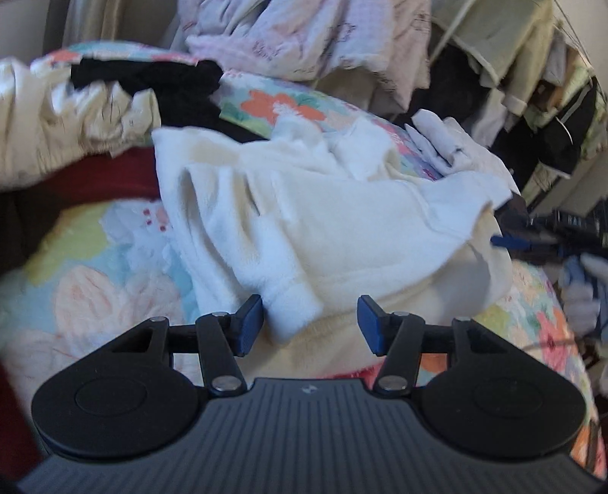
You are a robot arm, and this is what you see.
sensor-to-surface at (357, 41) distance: 64.3 centimeters
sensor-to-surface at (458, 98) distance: 99.9 centimeters
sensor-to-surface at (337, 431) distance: 4.7 centimeters
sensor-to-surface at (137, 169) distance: 25.7 centimeters
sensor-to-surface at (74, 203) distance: 20.9 centimeters
